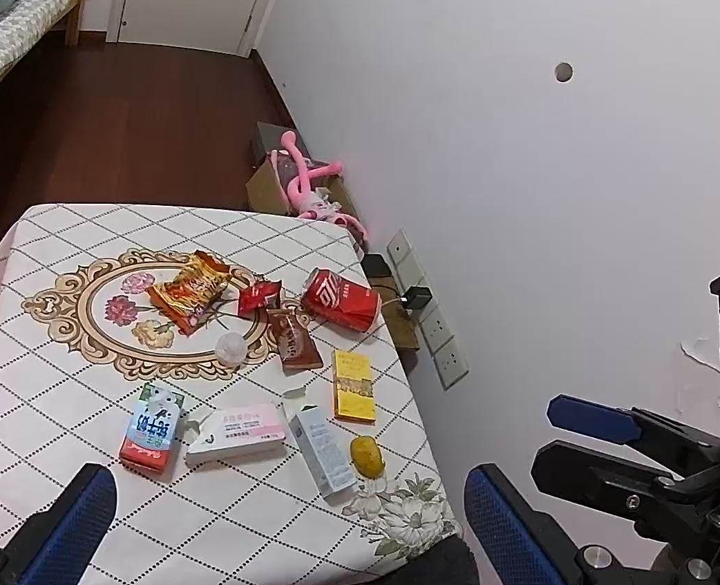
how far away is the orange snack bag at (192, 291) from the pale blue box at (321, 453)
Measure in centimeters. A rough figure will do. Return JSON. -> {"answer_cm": 26}
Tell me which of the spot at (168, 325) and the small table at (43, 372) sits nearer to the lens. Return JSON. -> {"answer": "small table at (43, 372)"}
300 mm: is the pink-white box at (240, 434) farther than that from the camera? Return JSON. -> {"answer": true}
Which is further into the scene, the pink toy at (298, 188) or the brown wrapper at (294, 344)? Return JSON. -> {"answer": "pink toy"}
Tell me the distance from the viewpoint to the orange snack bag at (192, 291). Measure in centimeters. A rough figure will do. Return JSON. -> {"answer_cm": 52}
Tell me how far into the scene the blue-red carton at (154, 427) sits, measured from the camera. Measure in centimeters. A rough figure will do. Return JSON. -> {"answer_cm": 37}
